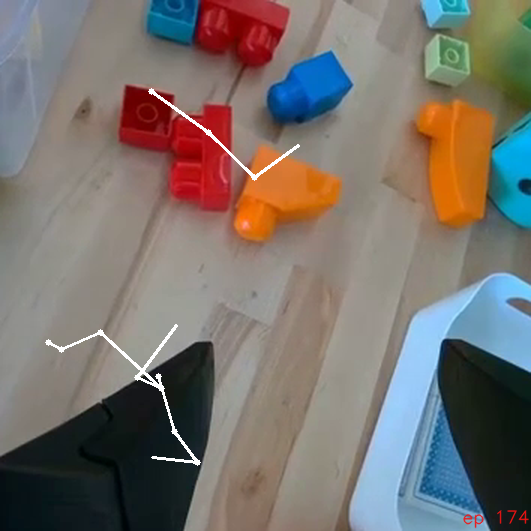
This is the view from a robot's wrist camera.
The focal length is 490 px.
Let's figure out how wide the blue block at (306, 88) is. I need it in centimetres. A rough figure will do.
4 centimetres
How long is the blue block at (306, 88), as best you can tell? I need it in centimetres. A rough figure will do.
6 centimetres
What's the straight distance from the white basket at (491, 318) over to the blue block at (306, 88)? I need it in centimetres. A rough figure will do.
21 centimetres
